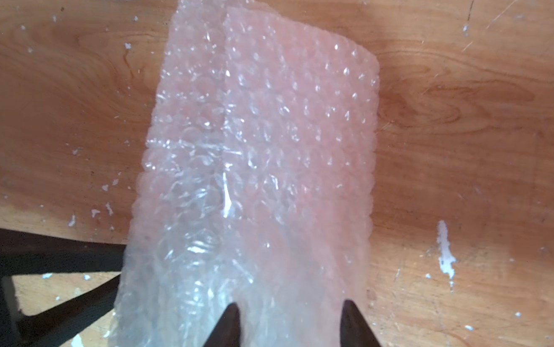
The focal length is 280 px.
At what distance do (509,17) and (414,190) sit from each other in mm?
104

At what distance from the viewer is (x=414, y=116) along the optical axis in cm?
15.5

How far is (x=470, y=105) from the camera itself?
14.9cm

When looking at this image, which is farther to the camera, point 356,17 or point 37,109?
point 37,109

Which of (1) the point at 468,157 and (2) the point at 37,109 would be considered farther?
(2) the point at 37,109

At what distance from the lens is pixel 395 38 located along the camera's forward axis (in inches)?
6.21

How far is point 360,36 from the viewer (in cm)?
16.2

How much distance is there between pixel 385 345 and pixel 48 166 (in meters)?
0.24

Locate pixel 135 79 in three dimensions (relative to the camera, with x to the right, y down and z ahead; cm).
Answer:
(-9.4, -5.9, 19.2)

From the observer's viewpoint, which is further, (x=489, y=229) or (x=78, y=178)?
(x=78, y=178)

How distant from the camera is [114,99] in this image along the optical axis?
195 millimetres

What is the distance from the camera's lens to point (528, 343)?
144mm

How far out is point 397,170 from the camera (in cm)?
15.7

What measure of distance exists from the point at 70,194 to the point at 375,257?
202mm

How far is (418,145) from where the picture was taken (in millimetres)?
155

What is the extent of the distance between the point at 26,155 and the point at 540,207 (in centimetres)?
32.3

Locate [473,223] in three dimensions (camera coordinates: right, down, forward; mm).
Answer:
(107, 25, 149)

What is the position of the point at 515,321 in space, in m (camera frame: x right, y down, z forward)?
(0.125, 0.072, 0.145)

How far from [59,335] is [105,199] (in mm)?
79

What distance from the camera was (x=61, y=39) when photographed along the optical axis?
0.670 feet

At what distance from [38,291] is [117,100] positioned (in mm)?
131
